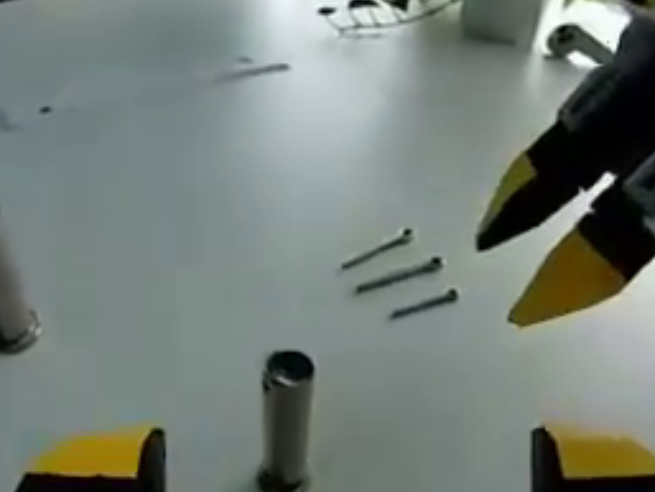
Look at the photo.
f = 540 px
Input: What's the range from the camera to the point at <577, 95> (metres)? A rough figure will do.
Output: 0.21 m
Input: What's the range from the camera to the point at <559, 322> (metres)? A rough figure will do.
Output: 0.26 m
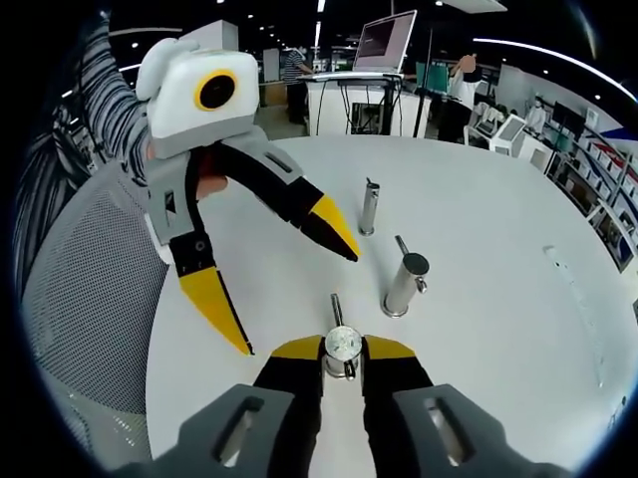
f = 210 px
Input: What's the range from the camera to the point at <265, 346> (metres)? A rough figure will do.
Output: 0.15 m
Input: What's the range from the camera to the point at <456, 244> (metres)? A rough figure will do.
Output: 0.24 m
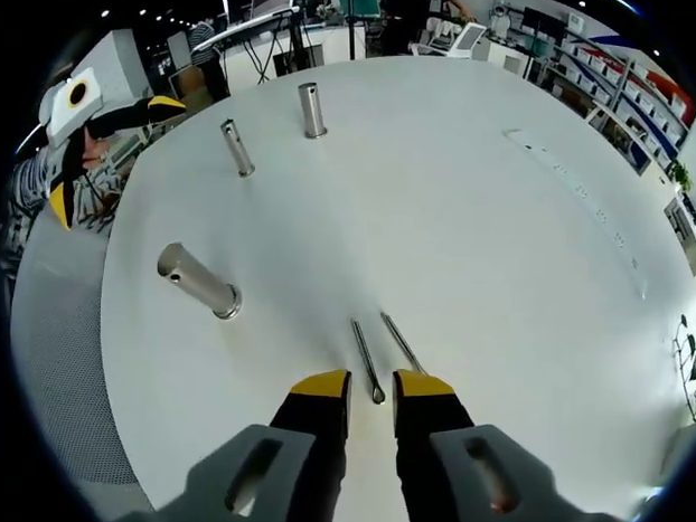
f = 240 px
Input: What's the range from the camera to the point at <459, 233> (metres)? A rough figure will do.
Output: 0.17 m
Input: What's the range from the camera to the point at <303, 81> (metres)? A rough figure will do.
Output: 0.37 m
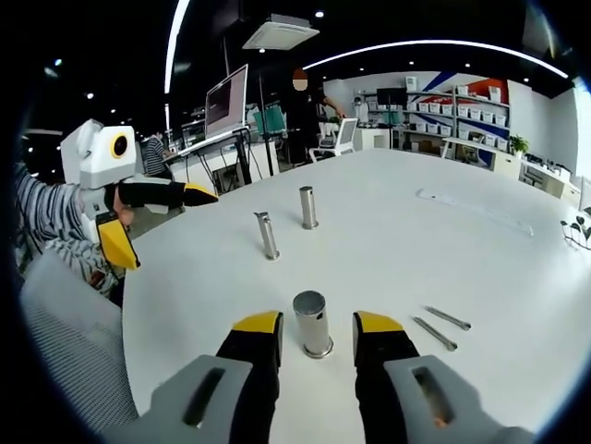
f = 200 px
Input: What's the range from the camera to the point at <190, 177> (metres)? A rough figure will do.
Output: 1.68 m
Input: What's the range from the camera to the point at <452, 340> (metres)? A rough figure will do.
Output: 0.11 m
